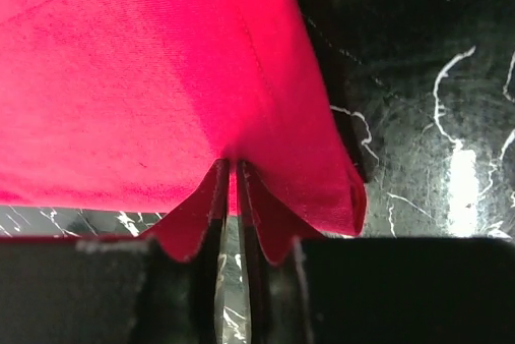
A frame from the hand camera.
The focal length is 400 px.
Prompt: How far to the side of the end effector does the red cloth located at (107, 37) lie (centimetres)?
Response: left: 4.2

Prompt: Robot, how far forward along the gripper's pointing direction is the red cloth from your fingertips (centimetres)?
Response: 2.5

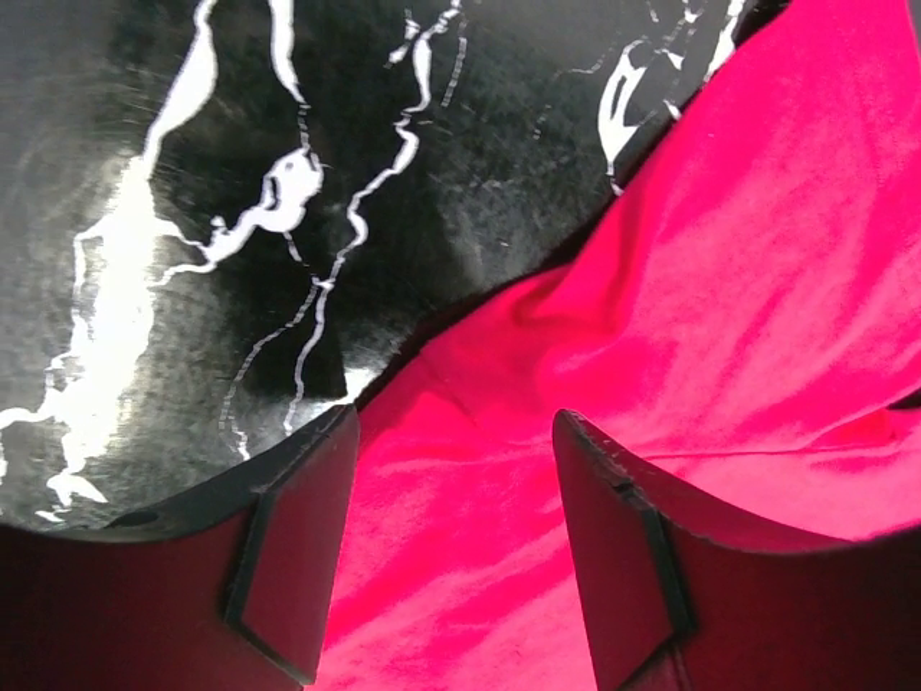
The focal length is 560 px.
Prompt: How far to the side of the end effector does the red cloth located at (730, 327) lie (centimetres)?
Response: right: 9.3

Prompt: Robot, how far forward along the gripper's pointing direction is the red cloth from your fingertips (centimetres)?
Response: 4.8

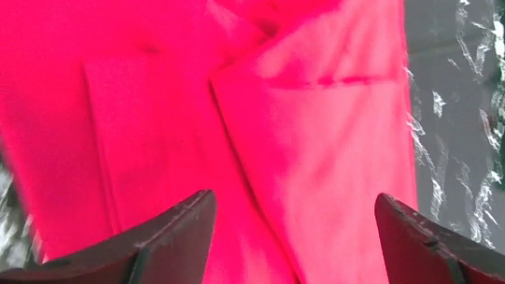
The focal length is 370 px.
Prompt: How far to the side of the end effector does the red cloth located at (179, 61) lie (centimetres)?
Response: left: 5.1

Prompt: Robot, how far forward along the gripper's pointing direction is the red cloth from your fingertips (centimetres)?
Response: 5.1

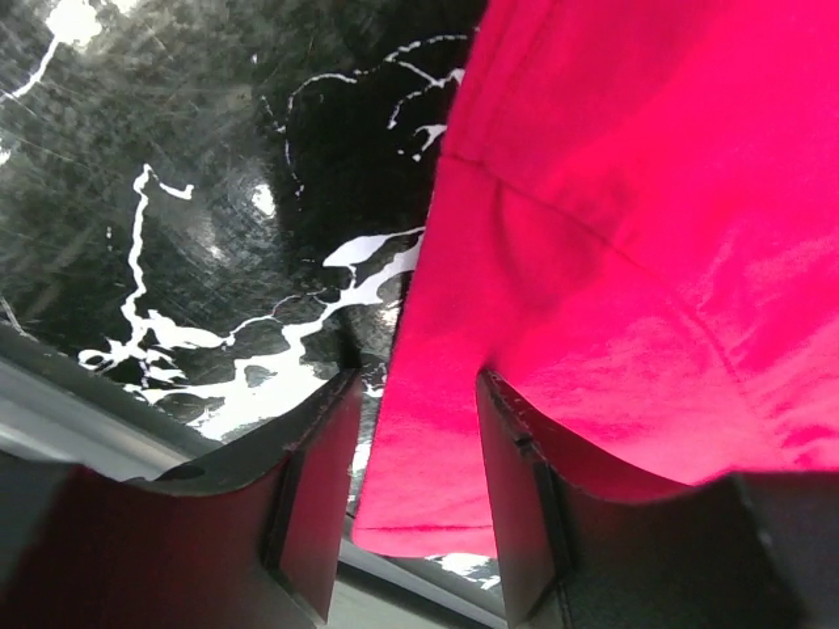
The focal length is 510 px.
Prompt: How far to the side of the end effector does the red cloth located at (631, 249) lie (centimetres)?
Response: right: 5.3

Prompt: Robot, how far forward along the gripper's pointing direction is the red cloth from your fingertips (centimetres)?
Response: 1.1

